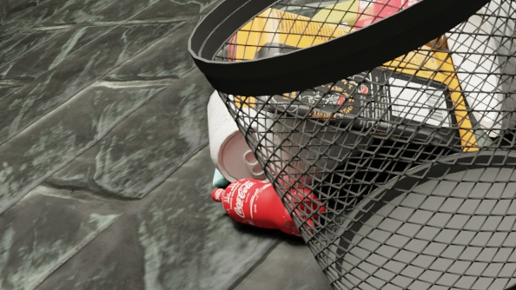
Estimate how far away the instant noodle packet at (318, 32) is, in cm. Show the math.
Edge pixels: (226, 46), (477, 143)
Real span ≈ 24.7 cm
Span in pixels = sqrt((477 - 226)^2 + (143 - 46)^2) = 269 px
Focal length ≈ 800 px
Distance from the camera = focal length * real span / span in pixels = 800 * 24.7 / 269 = 73.5 cm
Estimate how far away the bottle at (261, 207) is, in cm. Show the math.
Edge pixels: (212, 191), (324, 217)
Real span ≈ 10.5 cm
Span in pixels = sqrt((324 - 212)^2 + (217 - 191)^2) = 115 px
Distance from the camera = focal length * real span / span in pixels = 800 * 10.5 / 115 = 73.0 cm
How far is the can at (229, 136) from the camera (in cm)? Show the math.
Edge pixels: (213, 91), (264, 179)
Real span ≈ 10.7 cm
Span in pixels = sqrt((264 - 213)^2 + (179 - 91)^2) = 102 px
Distance from the camera = focal length * real span / span in pixels = 800 * 10.7 / 102 = 83.9 cm
